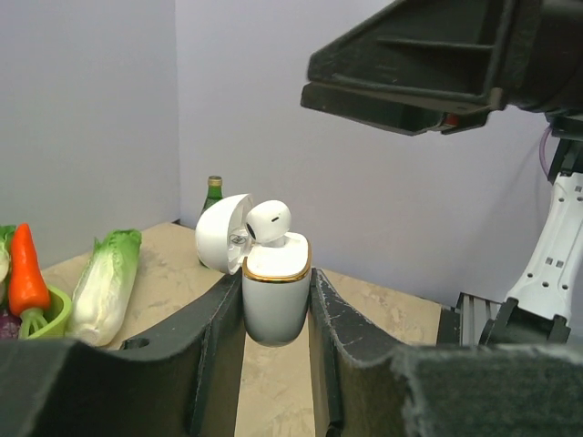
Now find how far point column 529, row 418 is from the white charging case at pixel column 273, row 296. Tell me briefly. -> Looks like 86 millimetres.
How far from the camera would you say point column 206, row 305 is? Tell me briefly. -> Close to 101 millimetres.
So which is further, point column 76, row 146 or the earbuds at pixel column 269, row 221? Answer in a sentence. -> Point column 76, row 146 is more distant.
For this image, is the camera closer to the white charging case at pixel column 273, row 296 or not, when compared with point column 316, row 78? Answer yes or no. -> Yes.
